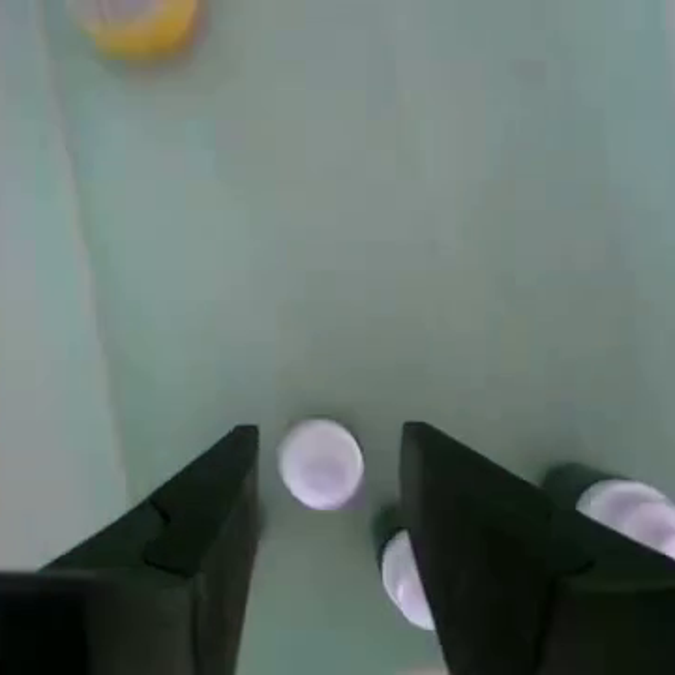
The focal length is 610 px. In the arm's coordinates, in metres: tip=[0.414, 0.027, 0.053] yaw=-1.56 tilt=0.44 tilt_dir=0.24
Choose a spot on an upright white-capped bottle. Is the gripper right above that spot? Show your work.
Upright white-capped bottle: at (323, 462)
Going straight down, the gripper lands at: (340, 437)
Offset right in the picture: about -0.004 m
Offset up in the picture: about -0.005 m
Picture right, in the arm's axes = (cos(yaw), sin(yaw)) = (cos(-1.56), sin(-1.56)) = (0.011, -1.000)
Picture up, in the arm's axes = (-sin(yaw), cos(yaw)) = (1.000, 0.011)
Move = offset right * picture right + offset up * picture up = -0.004 * (0.011, -1.000) + (-0.005) * (1.000, 0.011) = (-0.005, 0.004) m
Goal = tip + move = (0.414, 0.027) + (-0.005, 0.004) = (0.409, 0.031) m
Length of the move = sqrt((-0.005)^2 + 0.004^2) = 0.006 m
Lined up (within 0.02 m)? 0.006 < 0.02, so yes
